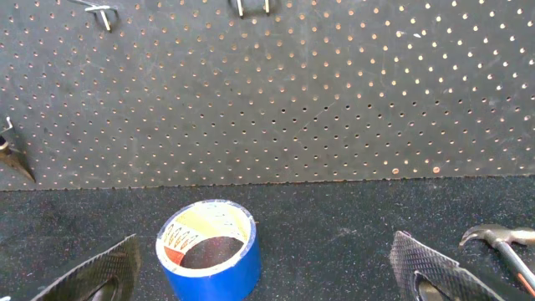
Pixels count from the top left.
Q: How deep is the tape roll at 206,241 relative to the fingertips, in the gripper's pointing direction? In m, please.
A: approximately 0.143 m
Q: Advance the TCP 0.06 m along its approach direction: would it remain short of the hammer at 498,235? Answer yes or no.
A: yes
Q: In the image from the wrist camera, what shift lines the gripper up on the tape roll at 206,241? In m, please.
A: 0.068 m to the left, 0.152 m down
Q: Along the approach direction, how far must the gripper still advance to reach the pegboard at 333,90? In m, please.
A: approximately 0.242 m
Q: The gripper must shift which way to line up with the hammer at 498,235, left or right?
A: right
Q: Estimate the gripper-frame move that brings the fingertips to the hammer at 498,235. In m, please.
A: 0.216 m to the right, 0.115 m down, 0.119 m forward
